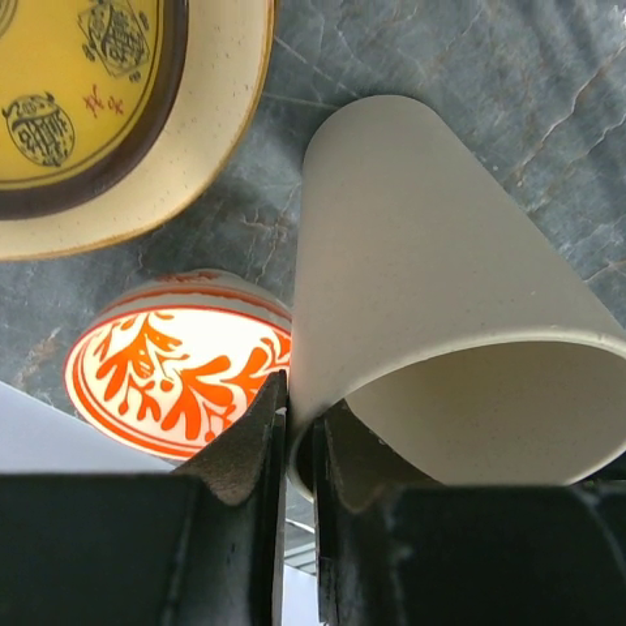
[INFO] lateral correction for the tall beige tumbler: Right
[INFO] the tall beige tumbler depth estimate: 8.9 cm
